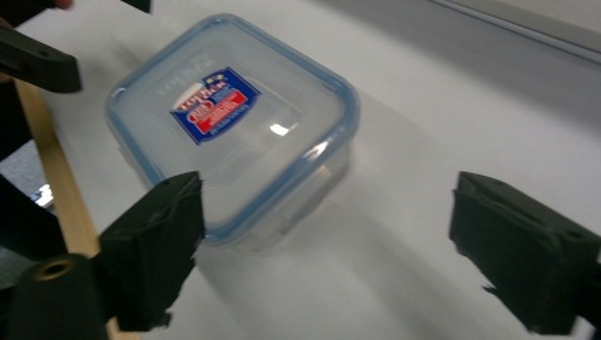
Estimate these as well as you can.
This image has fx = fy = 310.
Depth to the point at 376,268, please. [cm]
14.2 centimeters
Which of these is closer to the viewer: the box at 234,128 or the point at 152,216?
The point at 152,216
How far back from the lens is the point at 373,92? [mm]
191 millimeters
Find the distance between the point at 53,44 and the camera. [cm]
31.4 centimeters
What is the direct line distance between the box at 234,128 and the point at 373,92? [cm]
9.7 centimeters
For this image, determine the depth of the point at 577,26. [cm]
15.8 centimeters
